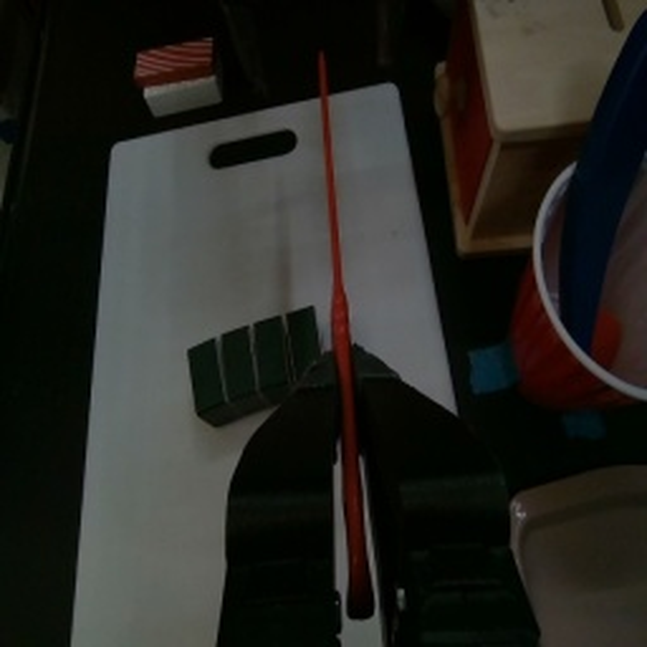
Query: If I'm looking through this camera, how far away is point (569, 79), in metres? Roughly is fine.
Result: 0.22
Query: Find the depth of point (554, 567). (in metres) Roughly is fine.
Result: 0.24
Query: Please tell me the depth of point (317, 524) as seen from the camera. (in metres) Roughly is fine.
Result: 0.07
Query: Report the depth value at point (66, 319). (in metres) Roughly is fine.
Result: 0.33
